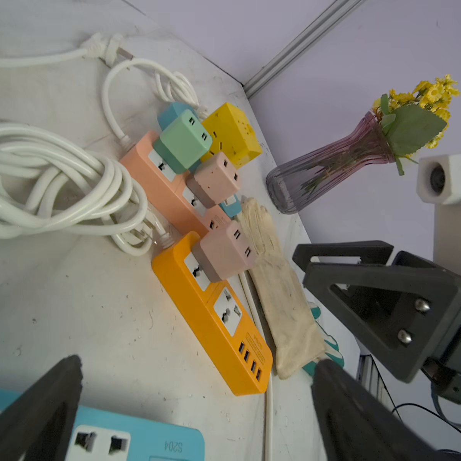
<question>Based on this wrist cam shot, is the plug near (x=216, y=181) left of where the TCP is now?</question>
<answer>no</answer>
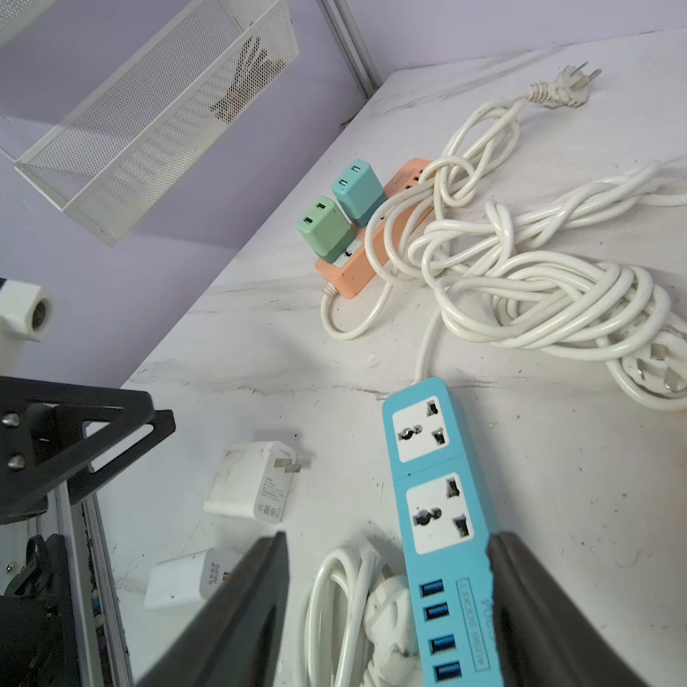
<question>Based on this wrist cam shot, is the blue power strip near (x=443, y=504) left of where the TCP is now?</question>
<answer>no</answer>
